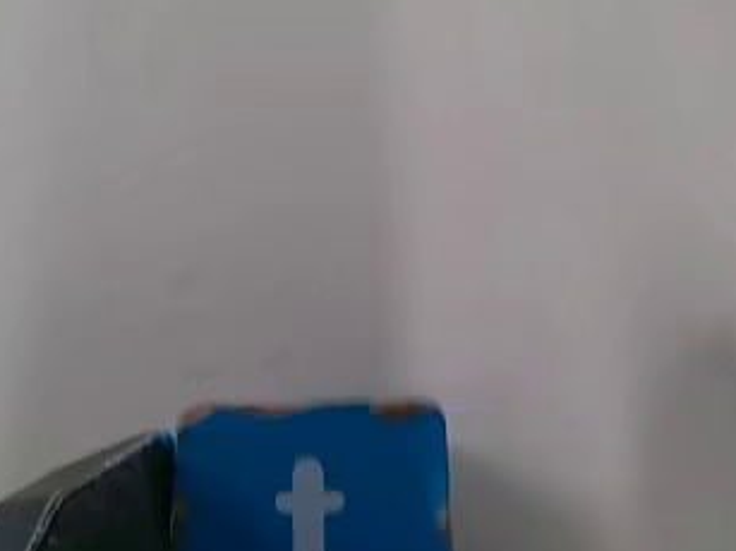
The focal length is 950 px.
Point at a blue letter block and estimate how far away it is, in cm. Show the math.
Location: (312, 509)
Endpoints: (178, 541), (449, 541)
Apparent span = 449 - 178 = 271 px
True span ≈ 2.8 cm
Distance = focal length · true span / apparent span = 950 · 2.8 / 271 = 9.8 cm
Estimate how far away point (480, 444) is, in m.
0.12
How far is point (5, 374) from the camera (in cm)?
12.1
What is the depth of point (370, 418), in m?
0.10
